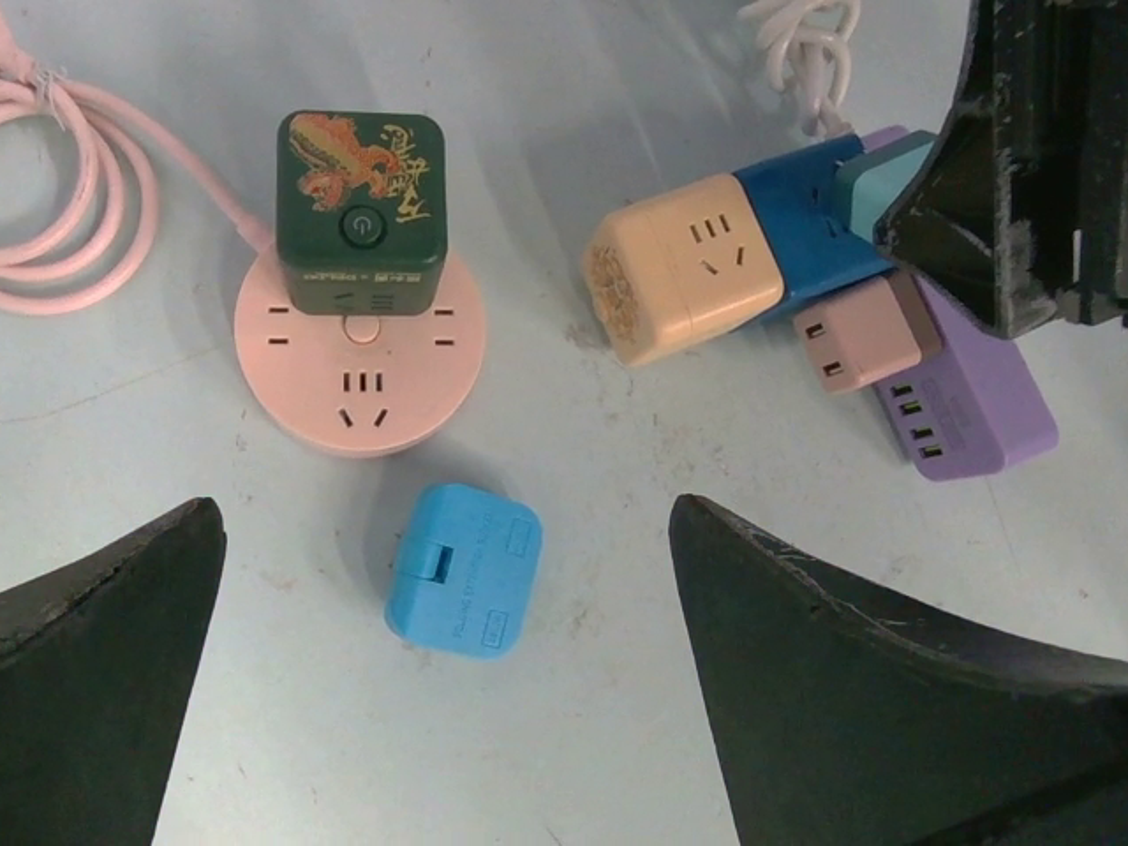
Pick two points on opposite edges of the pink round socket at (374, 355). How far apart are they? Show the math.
Actual span ≈ 9.6 cm
Endpoints: (238, 354), (481, 356)
Span in the image = √((481 - 238)² + (356 - 354)²) = 243 px
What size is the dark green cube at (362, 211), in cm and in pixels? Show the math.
Actual span ≈ 7.0 cm
Endpoints: (362, 113), (362, 314)
Span in the image = 314 - 113 = 201 px
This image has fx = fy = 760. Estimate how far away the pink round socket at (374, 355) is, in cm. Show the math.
Distance = focal length × actual span / span in the image = 760 × 9.6 / 243 = 30.0 cm
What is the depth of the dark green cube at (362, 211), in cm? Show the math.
Distance = focal length × actual span / span in the image = 760 × 7.0 / 201 = 26.5 cm
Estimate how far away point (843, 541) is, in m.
0.35
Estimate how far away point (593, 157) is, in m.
0.36
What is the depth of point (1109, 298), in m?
0.18
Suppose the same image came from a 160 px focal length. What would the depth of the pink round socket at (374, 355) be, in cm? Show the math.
Distance = focal length × actual span / span in the image = 160 × 9.6 / 243 = 6.3 cm
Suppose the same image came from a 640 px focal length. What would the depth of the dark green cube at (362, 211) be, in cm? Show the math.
Distance = focal length × actual span / span in the image = 640 × 7.0 / 201 = 22.3 cm
